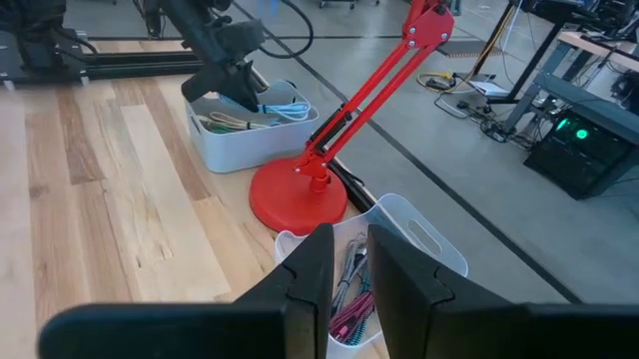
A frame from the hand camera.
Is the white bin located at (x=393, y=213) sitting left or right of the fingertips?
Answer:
right
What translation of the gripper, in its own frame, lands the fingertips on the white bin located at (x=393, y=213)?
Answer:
90 millimetres to the right, 143 millimetres down and 309 millimetres forward
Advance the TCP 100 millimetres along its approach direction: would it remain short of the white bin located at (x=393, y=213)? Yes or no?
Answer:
yes
